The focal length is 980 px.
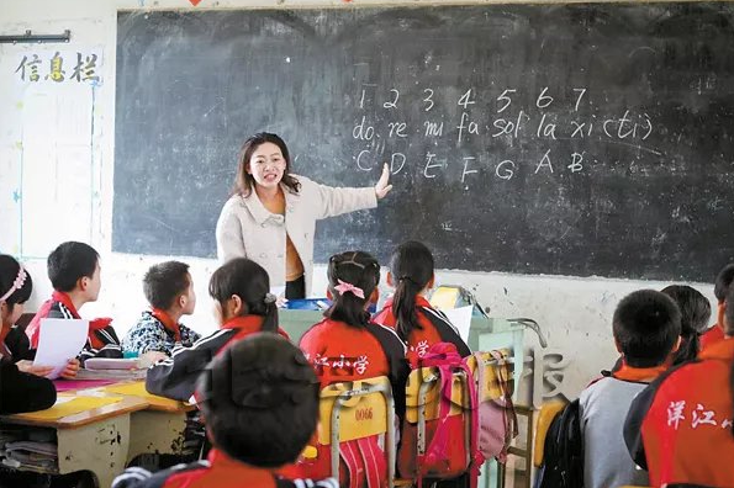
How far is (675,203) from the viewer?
172 inches

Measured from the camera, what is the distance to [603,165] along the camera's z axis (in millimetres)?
4472

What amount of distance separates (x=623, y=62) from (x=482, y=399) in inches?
80.9

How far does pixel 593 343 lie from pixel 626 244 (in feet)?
1.59

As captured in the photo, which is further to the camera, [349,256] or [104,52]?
[104,52]

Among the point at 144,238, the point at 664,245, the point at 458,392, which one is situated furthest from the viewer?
the point at 144,238

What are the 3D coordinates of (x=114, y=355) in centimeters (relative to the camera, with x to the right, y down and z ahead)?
(-84, 37, 324)

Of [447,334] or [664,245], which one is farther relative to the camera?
[664,245]

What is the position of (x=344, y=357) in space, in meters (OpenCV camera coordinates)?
(-0.06, 0.32, 2.79)

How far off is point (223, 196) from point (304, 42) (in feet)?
2.93

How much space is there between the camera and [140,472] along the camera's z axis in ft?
4.93

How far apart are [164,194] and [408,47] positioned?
4.97 feet

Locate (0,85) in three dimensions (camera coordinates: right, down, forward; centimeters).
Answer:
(-206, -89, 552)

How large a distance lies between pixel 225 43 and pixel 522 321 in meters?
2.09

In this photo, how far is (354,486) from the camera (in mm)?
2536

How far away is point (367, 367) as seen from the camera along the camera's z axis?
2795mm

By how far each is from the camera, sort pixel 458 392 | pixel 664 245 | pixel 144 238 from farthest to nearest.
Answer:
pixel 144 238
pixel 664 245
pixel 458 392

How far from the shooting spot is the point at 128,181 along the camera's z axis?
17.2 feet

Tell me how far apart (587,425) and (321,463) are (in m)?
0.66

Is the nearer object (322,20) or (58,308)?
(58,308)

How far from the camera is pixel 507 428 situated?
10.7ft

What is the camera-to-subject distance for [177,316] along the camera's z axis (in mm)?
3350

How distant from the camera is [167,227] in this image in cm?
519
